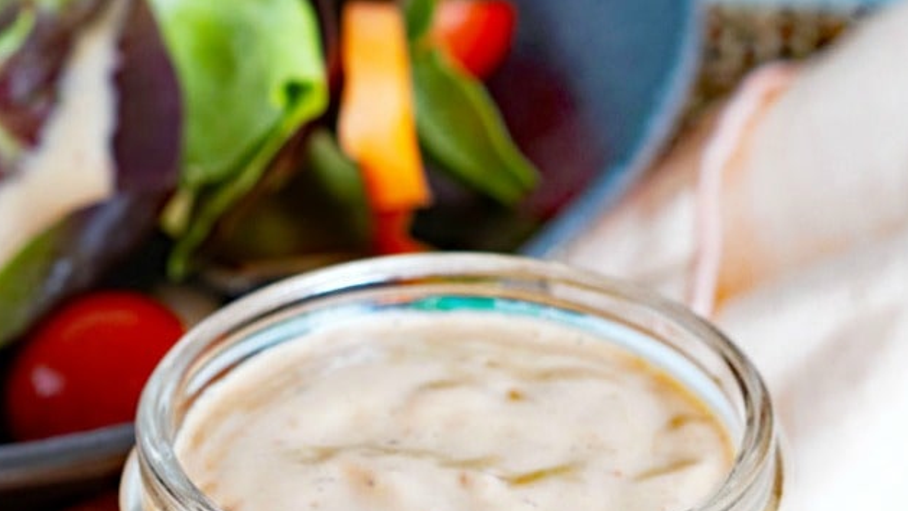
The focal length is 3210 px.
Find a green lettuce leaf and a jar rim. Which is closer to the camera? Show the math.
Green lettuce leaf: pixel (22, 132), depth ≈ 43.2 cm
Jar rim: pixel (513, 287), depth ≈ 35.4 cm
Compare the depths: 35.4 < 43.2
Closer to the camera: jar rim
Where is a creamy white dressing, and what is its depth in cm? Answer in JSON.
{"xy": [454, 440], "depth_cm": 33.2}
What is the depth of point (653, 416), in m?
0.338
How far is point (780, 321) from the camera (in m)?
0.399
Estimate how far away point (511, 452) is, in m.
0.330
